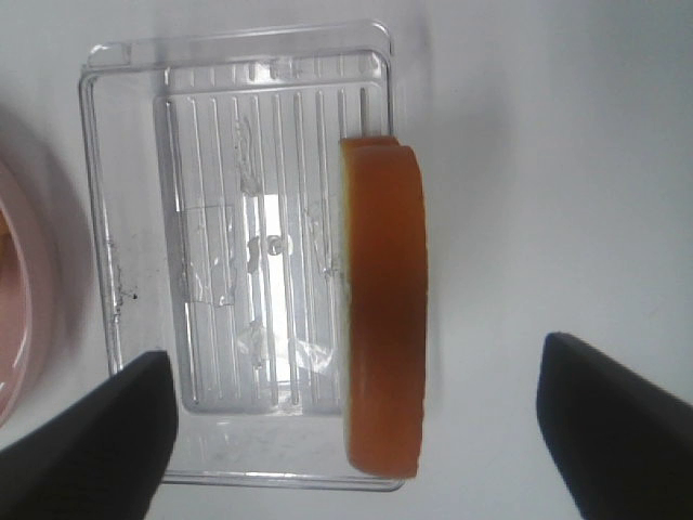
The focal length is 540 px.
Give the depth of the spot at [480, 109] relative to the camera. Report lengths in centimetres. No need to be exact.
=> 25 centimetres
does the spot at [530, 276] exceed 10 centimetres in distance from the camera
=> yes
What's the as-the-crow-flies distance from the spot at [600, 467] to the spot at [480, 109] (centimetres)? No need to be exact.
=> 19 centimetres
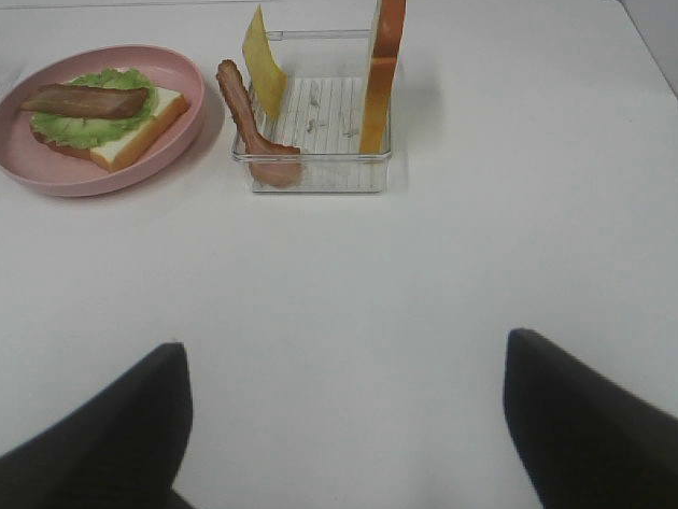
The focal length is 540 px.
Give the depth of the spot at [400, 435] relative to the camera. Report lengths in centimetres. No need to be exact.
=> 34 centimetres
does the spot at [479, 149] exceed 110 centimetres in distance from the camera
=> no
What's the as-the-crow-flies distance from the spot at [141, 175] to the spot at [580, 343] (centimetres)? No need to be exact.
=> 38 centimetres
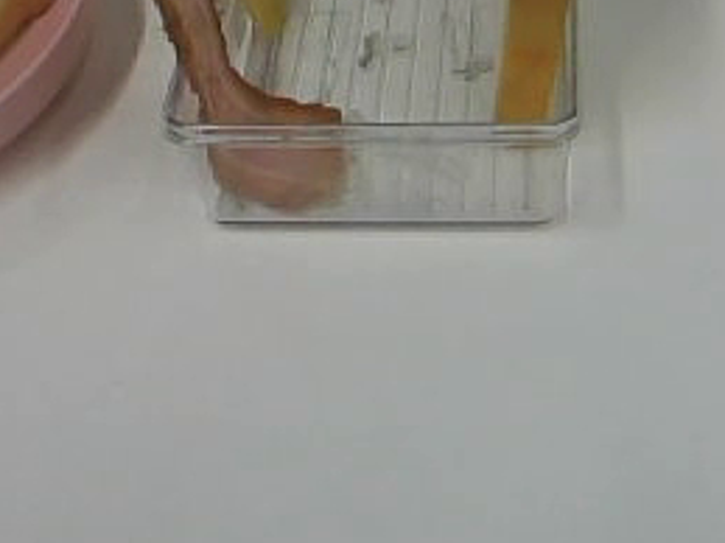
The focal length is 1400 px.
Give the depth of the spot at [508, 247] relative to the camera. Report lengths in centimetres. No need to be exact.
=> 46 centimetres
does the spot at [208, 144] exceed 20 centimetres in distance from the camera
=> yes
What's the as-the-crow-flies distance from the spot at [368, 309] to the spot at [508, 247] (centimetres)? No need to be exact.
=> 5 centimetres
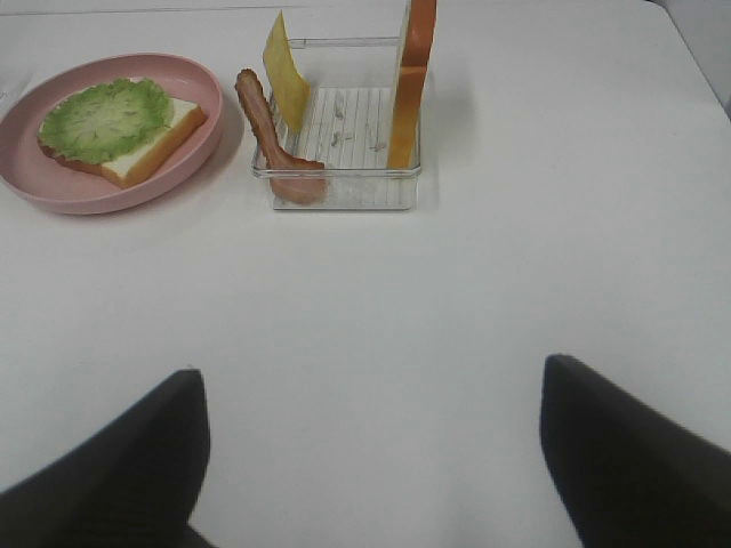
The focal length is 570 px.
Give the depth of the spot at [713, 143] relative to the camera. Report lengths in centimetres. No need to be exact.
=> 50 centimetres
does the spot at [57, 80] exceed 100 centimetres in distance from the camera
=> no
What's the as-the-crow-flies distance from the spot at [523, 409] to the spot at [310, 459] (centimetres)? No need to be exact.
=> 13 centimetres
